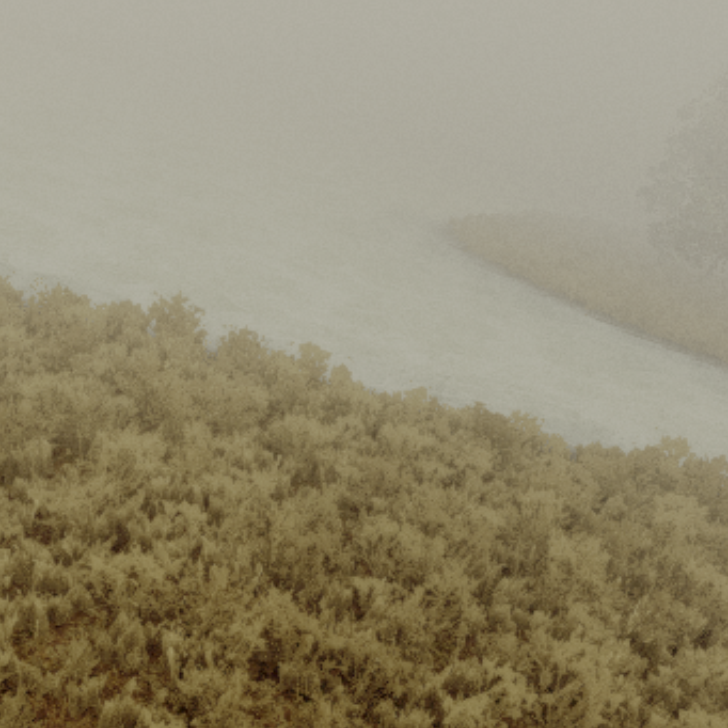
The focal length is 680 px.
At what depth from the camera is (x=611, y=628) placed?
21.0ft

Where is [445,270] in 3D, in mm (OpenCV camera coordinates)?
(2642, -2893, 22901)

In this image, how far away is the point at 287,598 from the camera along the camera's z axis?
5051mm

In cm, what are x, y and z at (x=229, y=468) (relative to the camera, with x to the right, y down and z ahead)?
(-140, 112, 703)

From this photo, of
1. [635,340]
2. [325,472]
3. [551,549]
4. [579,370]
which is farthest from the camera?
[635,340]

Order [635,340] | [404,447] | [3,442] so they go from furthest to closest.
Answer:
[635,340] → [404,447] → [3,442]

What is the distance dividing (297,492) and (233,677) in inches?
121

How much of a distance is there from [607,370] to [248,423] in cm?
1170

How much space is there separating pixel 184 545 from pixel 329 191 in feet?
94.0

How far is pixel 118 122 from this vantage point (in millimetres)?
34190

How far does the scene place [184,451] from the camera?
698cm

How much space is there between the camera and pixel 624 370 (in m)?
17.7

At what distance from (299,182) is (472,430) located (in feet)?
82.1

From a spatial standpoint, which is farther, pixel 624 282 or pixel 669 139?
pixel 669 139

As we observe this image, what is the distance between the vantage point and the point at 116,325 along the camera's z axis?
382 inches

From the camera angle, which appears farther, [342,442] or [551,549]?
[342,442]

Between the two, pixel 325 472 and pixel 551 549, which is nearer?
pixel 551 549

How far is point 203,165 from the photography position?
29.5 metres

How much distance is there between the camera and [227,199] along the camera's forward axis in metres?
24.0

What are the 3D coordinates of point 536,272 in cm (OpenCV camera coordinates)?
(609, -306, 2480)

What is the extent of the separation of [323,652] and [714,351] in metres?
20.4

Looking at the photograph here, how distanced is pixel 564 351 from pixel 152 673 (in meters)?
15.0
